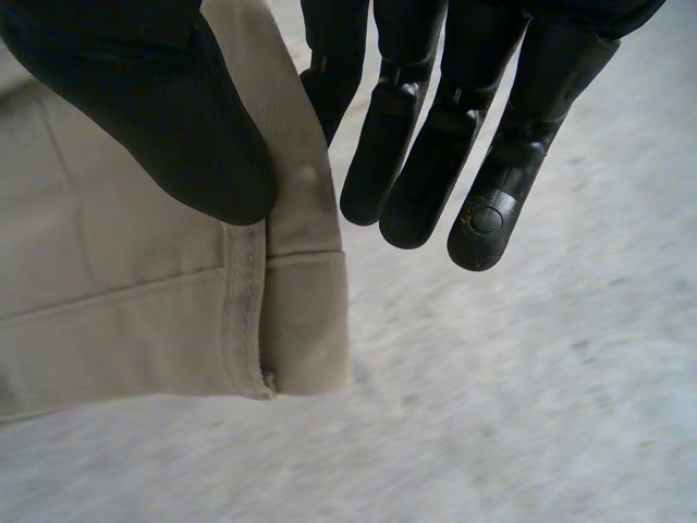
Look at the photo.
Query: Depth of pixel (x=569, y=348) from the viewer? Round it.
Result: Roughly 59cm.
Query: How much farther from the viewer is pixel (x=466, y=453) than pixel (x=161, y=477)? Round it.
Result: Roughly 7cm.
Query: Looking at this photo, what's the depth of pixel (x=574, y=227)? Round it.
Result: Roughly 67cm.
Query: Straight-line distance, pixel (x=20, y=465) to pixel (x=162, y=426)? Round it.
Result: Roughly 14cm.
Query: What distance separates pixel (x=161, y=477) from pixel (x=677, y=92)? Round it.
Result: Roughly 108cm.
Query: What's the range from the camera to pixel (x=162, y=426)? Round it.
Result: Roughly 47cm.
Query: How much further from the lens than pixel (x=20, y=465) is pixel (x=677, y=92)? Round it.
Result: Roughly 40cm.
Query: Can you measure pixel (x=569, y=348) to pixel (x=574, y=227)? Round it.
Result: Roughly 20cm.
